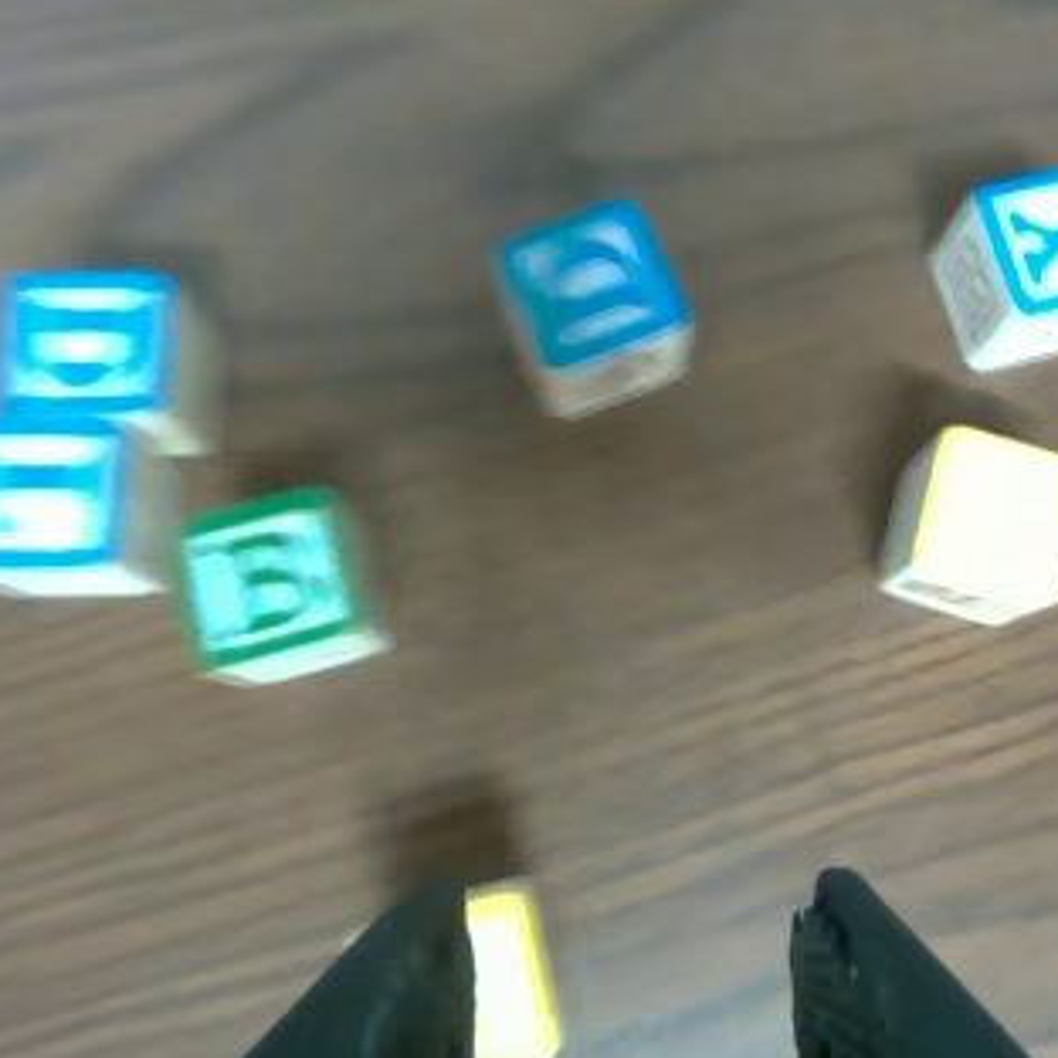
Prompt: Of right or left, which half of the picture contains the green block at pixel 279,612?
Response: left

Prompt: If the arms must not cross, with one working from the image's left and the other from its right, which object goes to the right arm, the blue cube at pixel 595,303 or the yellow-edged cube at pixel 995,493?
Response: the yellow-edged cube

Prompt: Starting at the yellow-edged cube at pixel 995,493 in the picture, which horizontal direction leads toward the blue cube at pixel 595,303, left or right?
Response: left

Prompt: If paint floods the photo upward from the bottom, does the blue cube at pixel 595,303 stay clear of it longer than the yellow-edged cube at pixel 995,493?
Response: yes

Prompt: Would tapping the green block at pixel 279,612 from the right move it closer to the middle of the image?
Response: no

